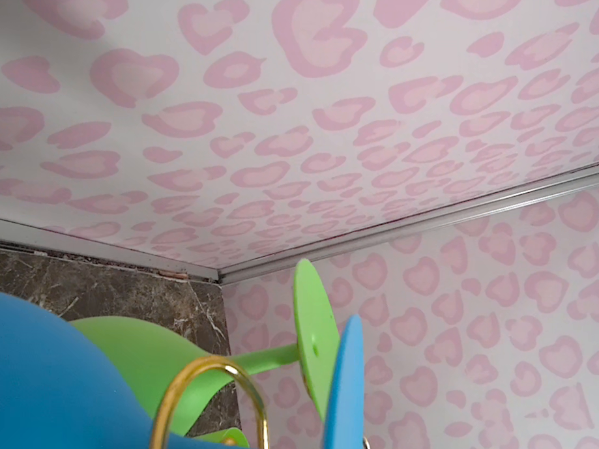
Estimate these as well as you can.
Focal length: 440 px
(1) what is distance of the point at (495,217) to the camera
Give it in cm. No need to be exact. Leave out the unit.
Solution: 85
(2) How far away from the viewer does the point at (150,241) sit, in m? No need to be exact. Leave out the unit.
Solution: 0.66
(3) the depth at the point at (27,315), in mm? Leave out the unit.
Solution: 128
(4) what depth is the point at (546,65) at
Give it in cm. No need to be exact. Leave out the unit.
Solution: 44
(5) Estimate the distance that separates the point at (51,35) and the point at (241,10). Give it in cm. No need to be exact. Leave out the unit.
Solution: 11
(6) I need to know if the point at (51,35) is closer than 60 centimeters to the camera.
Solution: Yes
